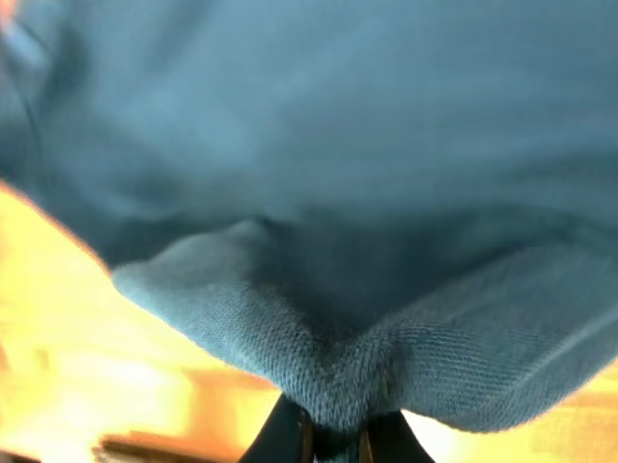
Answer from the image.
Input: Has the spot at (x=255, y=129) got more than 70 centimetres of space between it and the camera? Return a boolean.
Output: False
